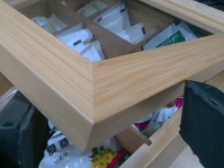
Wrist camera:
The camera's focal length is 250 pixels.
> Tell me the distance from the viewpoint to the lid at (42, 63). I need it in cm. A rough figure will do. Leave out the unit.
8
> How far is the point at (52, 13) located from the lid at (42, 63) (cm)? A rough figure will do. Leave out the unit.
23
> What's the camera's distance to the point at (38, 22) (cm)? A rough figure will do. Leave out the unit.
27
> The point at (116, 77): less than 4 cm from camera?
No
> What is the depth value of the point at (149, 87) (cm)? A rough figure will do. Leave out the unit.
9
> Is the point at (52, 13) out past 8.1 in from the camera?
Yes
